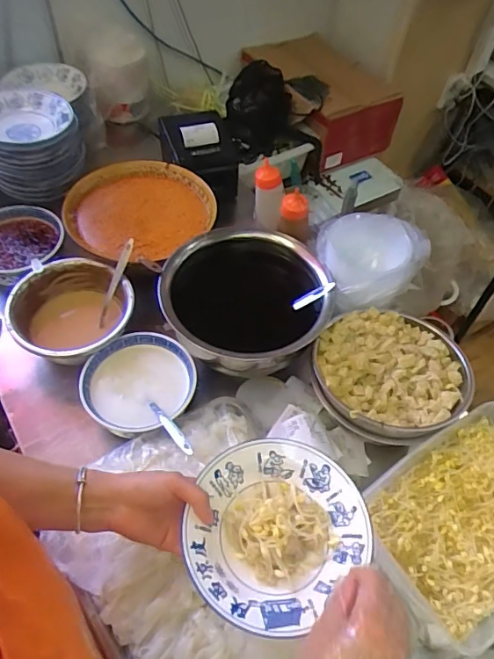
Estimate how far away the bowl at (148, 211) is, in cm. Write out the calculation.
Opposite edges: (62, 211), (217, 211)
Actual size ≈ 31.9 cm
Apparent size = 217 - 62 = 155 px
Focal length ≈ 500 px
Distance from the camera = focal length * actual size / apparent size = 500 * 31.9 / 155 = 102.9 cm
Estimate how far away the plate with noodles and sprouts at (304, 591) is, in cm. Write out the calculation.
Opposite edges: (276, 438), (276, 639)
Actual size ≈ 22.1 cm
Apparent size = 639 - 438 = 201 px
Distance from the camera = focal length * actual size / apparent size = 500 * 22.1 / 201 = 55.0 cm
